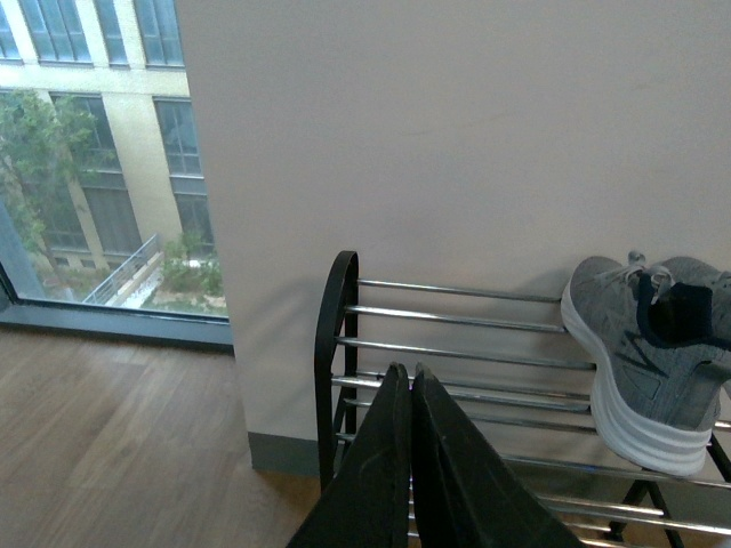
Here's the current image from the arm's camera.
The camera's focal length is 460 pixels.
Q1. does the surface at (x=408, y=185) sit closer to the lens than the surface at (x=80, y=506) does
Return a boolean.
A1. true

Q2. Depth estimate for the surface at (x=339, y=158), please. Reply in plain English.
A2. The distance between the lens and the surface at (x=339, y=158) is 20.7 in.

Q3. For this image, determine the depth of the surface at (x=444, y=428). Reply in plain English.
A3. From where the picture was taken, the surface at (x=444, y=428) is about 3.0 in away.

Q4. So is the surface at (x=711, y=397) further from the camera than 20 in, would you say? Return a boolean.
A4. false

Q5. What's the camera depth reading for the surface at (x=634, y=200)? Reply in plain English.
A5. The surface at (x=634, y=200) sits 20.0 in from the camera.

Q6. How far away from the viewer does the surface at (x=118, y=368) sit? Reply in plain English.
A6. Measured from the camera, the surface at (x=118, y=368) is 45.7 in away.

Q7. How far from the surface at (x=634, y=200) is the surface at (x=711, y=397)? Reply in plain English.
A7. The direct distance between the surface at (x=711, y=397) and the surface at (x=634, y=200) works out to 10.6 in.

